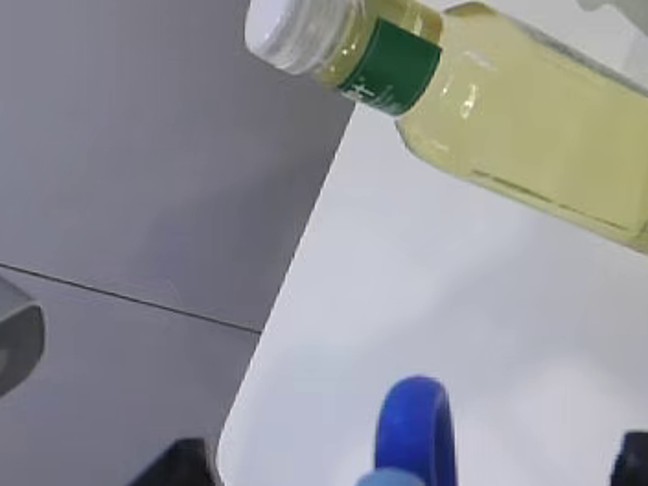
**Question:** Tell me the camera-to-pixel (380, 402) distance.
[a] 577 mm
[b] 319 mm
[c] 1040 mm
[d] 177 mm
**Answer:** a

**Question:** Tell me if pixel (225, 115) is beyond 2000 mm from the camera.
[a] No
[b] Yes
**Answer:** a

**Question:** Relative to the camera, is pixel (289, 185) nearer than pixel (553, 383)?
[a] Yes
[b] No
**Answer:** b

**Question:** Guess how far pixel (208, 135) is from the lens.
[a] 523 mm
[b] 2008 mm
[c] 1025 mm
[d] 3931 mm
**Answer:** c

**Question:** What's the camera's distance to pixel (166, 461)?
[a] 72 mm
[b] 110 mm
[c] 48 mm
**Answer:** b

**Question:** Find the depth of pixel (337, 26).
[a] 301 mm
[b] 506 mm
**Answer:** a

